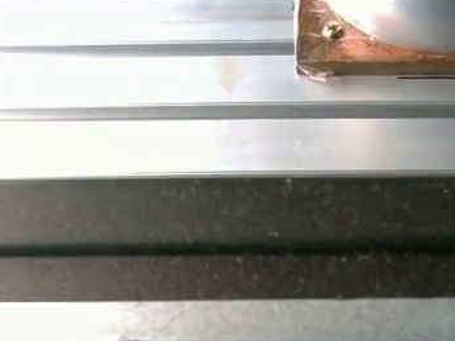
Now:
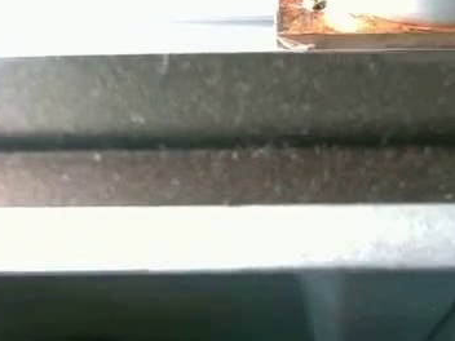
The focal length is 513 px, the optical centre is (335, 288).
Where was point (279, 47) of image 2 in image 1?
[299, 74]
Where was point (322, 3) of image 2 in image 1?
[340, 32]
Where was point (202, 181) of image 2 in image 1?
[320, 279]
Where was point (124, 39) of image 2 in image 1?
[151, 65]
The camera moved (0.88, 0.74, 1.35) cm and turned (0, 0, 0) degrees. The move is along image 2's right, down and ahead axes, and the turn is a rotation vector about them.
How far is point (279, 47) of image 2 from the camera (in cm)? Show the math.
Match in image 1: (299, 74)
Lens distortion: small
Corrected for the turn = (299, 74) rotated by (0, 0, 0) degrees = (299, 74)
Parallax in y = 74 - 47 = 27 px
Pixels from centre = 74 - 288 = -214 px
Depth = (focal length · move down - pixels from centre · move ahead) / parallax = (513 · 0.74 - (-214) · 1.35) / 27 = (379.62 - (-288.9)) / 27 = 668.52 / 27 = 24.8 cm
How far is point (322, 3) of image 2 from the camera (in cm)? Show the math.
Match in image 1: (340, 32)
Lens distortion: small
Corrected for the turn = (340, 32) rotated by (0, 0, 0) degrees = (340, 32)
Parallax in y = 32 - 3 = 29 px
Pixels from centre = 32 - 288 = -256 px
Depth = (focal length · move down - pixels from centre · move ahead) / parallax = (513 · 0.74 - (-256) · 1.35) / 29 = (379.62 - (-345.6)) / 29 = 725.22 / 29 = 25.0 cm
